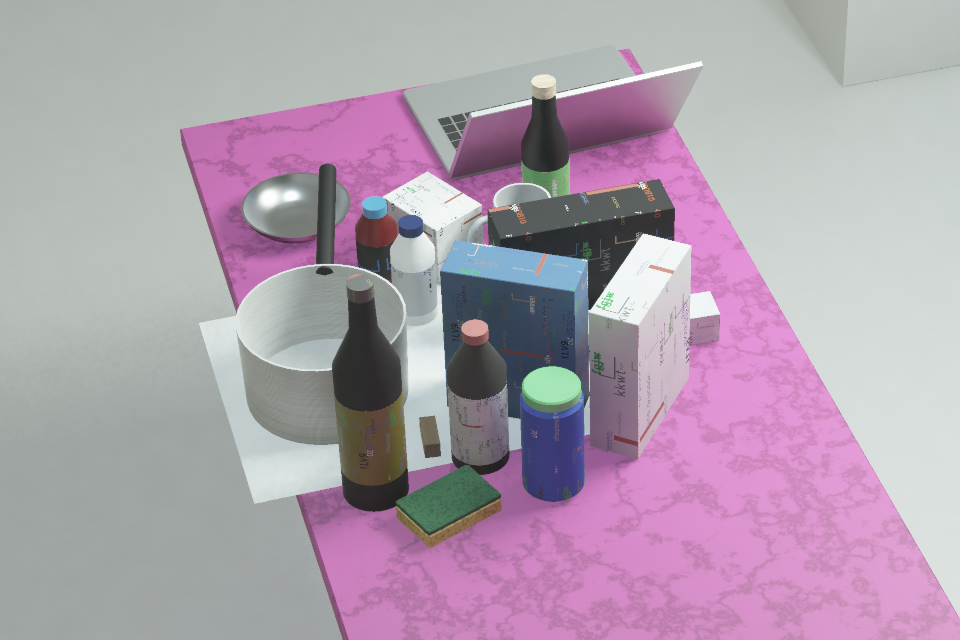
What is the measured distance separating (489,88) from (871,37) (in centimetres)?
140.2

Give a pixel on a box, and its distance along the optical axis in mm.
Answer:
(519,310), 3099 mm

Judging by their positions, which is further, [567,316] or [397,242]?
[397,242]

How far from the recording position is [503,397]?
3.079m

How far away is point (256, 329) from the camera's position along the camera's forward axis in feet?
10.680

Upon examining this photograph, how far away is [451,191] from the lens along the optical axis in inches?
134.38

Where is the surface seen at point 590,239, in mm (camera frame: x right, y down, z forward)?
(132, -96, 3248)

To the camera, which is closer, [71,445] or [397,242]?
[397,242]

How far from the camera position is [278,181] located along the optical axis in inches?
139.51

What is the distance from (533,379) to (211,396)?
4.660 feet

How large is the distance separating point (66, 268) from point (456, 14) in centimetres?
100.9

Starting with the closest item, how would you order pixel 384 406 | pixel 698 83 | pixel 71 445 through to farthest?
pixel 384 406
pixel 71 445
pixel 698 83

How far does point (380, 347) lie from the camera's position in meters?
2.967

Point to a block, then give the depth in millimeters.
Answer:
(430, 436), 3153 millimeters

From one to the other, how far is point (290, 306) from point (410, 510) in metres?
0.359

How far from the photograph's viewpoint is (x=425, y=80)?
504.3 centimetres

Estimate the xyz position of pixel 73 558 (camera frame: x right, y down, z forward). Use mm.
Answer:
(-609, 357, 4079)

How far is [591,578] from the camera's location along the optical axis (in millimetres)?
2993

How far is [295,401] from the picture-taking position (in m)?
3.141
